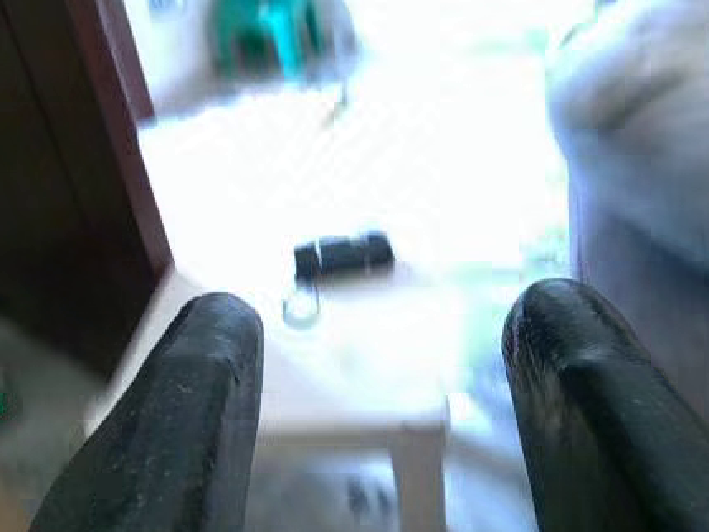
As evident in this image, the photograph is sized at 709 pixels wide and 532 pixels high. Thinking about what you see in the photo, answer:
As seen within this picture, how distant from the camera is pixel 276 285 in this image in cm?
82.2

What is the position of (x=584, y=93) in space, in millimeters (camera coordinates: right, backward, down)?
(128, -376, -96)

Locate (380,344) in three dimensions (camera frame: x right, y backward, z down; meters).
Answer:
(0.028, -0.714, 0.083)

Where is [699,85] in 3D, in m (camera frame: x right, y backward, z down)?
(0.176, -0.346, -0.093)

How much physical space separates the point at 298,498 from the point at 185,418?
96.5 centimetres

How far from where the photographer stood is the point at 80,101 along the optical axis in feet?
2.593

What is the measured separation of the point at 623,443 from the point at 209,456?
0.127 ft

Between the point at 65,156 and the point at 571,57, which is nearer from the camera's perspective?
the point at 571,57

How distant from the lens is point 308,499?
965 millimetres

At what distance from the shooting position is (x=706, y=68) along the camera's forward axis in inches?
13.92

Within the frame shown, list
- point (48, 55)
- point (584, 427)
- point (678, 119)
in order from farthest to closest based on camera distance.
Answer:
point (48, 55) > point (678, 119) > point (584, 427)

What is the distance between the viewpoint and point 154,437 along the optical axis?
0.203 feet

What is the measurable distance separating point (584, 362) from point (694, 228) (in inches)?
11.70

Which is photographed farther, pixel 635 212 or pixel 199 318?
pixel 635 212

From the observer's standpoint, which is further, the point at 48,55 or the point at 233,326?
the point at 48,55

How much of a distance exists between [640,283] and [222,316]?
343 mm

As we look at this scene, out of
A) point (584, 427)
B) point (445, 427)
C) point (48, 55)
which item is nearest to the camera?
point (584, 427)

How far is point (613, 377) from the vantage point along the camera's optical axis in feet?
0.228

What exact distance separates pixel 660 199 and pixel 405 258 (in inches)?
20.36

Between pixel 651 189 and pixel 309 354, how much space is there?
17.14 inches

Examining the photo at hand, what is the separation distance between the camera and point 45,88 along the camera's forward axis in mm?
820

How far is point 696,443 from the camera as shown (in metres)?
0.060

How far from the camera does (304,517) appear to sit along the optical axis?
93.9cm
